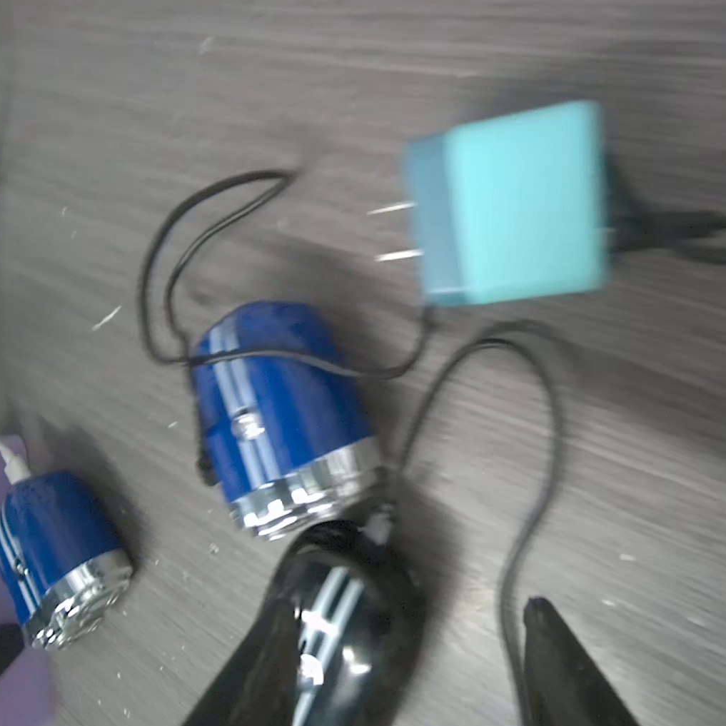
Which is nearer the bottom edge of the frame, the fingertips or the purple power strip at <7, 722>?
the purple power strip at <7, 722>
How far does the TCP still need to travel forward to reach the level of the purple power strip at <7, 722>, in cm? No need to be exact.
roughly 8 cm
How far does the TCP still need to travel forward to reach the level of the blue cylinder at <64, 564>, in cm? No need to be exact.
roughly 9 cm
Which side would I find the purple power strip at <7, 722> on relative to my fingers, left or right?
left
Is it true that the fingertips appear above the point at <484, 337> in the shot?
no
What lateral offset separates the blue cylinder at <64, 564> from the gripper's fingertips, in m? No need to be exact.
0.16 m to the left
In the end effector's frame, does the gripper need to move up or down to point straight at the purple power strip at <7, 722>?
down
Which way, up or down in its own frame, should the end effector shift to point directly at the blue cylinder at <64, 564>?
down
